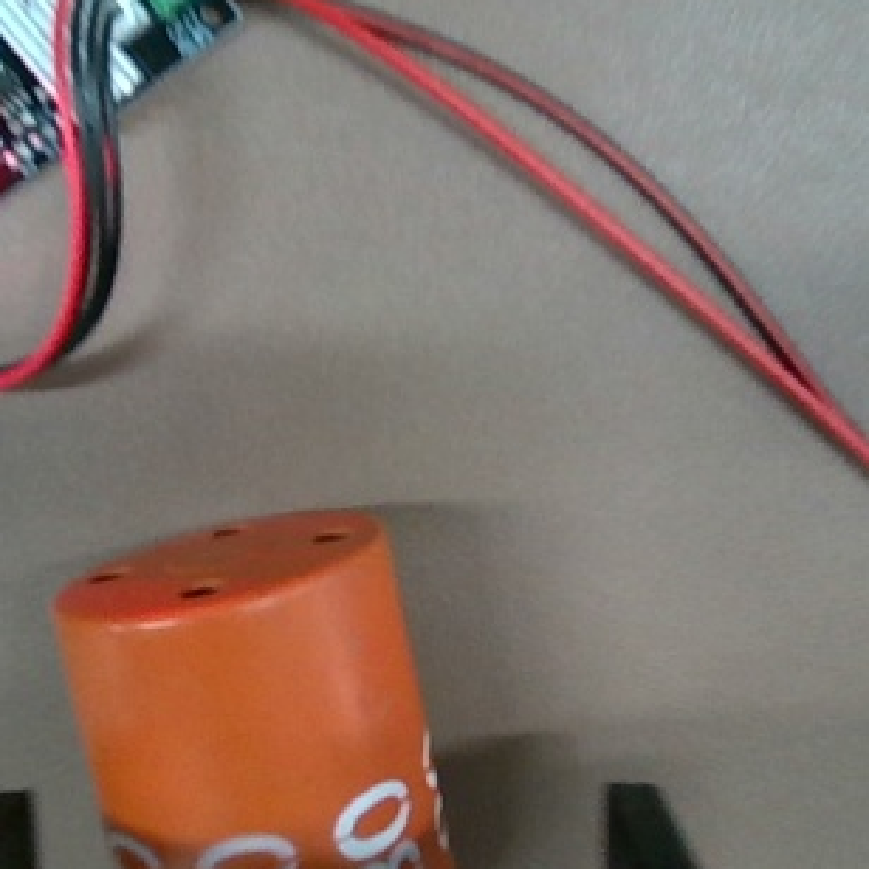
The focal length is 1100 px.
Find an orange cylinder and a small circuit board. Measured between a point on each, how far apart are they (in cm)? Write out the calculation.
Orange cylinder: pixel (289, 808), depth ~ 13.2 cm
Small circuit board: pixel (32, 4), depth ~ 14.7 cm
Gap in the image plane ~ 10.9 cm
Depth gap = 14.7 - 13.2 = 1.5 cm
Total distance = sqrt(gap in the image plane**2 + depth gap**2) = sqrt(10.9**2 + 1.5**2) = 11.0 cm
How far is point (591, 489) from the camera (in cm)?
16.7
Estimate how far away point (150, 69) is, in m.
0.151
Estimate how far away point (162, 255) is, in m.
0.163
